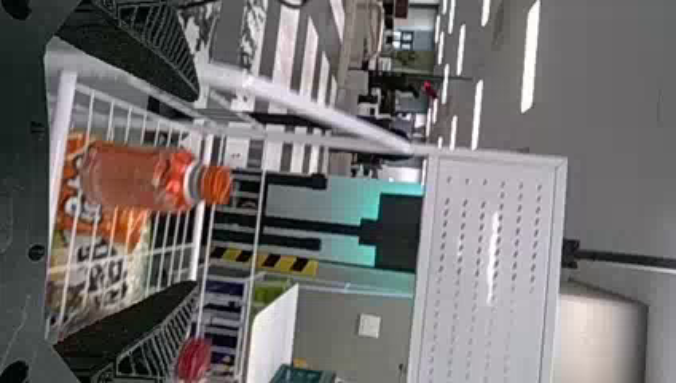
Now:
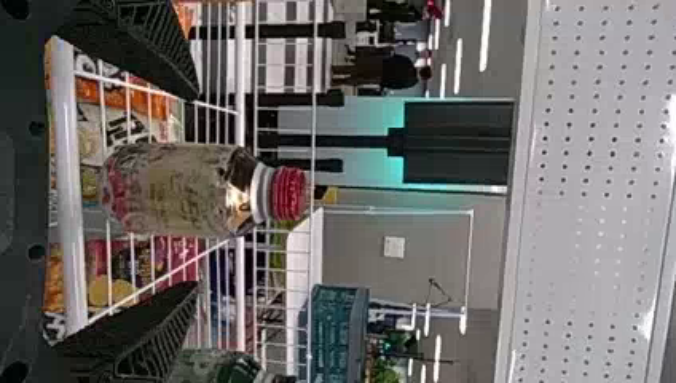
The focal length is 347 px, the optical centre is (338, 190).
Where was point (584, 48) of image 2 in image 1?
[469, 223]
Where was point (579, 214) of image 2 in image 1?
[467, 359]
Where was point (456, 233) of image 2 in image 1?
hidden
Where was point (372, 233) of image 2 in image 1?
[349, 310]
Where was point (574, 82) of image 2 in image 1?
[462, 248]
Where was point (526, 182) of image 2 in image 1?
[423, 327]
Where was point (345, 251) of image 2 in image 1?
[320, 326]
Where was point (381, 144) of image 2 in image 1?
[354, 232]
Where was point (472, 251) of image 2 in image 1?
hidden
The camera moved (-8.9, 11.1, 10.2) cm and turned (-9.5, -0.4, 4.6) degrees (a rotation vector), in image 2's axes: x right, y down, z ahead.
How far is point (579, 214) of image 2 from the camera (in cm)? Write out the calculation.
Same point in image 1: (467, 359)
Lens distortion: small
Corrected for the turn = (467, 359) rotated by (9.5, 0.4, -4.6) degrees = (472, 283)
Shift in x = 472 - 579 = -107 px
Pixels from centre = 472 - 338 = 134 px
Depth = (focal length · move right - pixels from centre · move ahead) / shift = (347 · (-8.9) - 134 · 10.2) / (-107) = (-3088.3 - 1366.8) / (-107) = -4455.1 / (-107) = 41.6 cm
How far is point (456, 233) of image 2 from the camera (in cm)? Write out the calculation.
Same point in image 1: hidden, so can't triangulate
Estimated depth ≈ 205.2 cm
